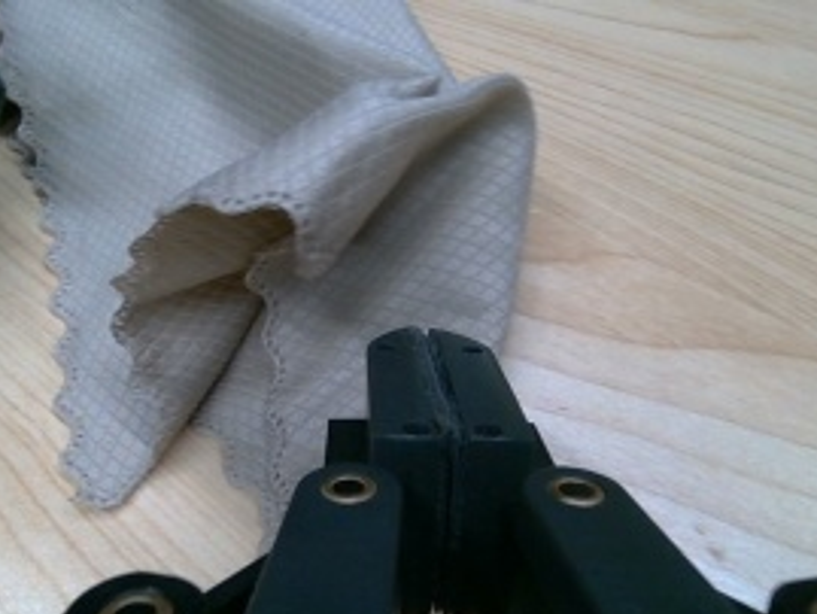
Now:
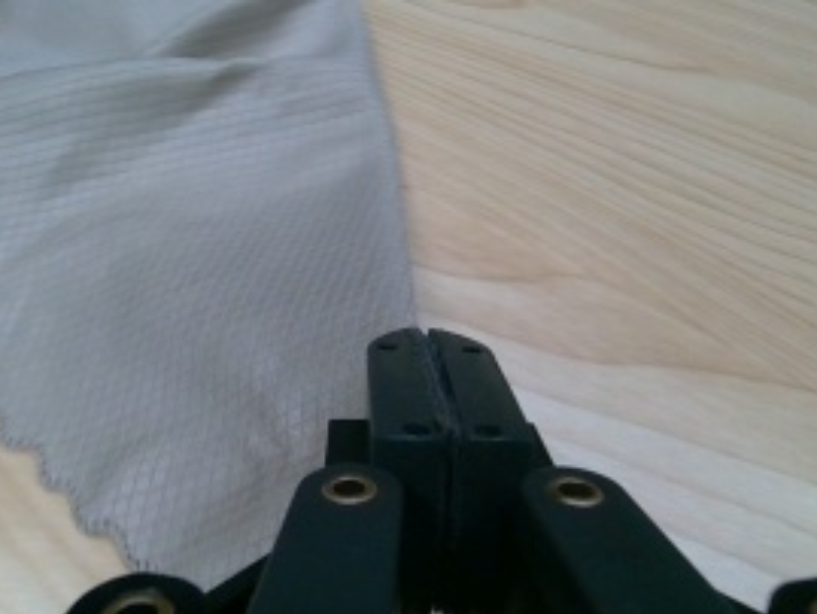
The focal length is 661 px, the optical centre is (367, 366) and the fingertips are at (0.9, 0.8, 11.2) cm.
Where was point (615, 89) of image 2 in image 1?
[654, 60]
